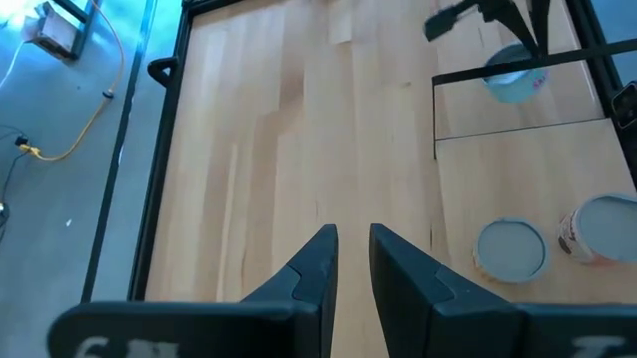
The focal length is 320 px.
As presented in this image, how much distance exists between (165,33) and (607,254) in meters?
2.646

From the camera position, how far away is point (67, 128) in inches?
90.02

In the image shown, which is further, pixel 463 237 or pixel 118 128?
pixel 118 128

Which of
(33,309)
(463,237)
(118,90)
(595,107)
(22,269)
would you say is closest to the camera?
(463,237)

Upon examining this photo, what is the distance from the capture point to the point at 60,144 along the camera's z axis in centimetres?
224.9

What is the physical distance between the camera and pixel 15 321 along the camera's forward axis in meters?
1.818

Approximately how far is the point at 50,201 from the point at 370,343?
2452 millimetres

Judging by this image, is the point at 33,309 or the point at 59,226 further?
the point at 59,226

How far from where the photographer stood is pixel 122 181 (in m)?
1.919

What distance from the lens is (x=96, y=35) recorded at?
2.581m

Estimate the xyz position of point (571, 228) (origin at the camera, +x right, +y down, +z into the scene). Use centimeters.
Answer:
(25.1, 4.9, 31.6)

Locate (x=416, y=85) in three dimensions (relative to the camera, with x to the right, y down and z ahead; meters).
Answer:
(0.159, -0.151, 0.524)

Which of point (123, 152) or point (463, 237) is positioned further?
point (123, 152)

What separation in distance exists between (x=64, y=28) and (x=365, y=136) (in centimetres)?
306.3

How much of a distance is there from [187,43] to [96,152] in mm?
1767

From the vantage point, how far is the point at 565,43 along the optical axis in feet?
1.531

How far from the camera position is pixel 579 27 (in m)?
0.468

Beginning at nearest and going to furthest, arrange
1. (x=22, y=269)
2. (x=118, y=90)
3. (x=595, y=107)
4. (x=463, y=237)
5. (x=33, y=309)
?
1. (x=463, y=237)
2. (x=595, y=107)
3. (x=33, y=309)
4. (x=22, y=269)
5. (x=118, y=90)

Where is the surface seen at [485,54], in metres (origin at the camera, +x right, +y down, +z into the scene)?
(0.261, -0.194, 0.502)

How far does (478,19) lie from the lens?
52.8cm

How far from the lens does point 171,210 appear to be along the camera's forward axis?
601 millimetres

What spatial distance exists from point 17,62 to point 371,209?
375.4cm

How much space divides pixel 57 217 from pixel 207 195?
202.5 centimetres
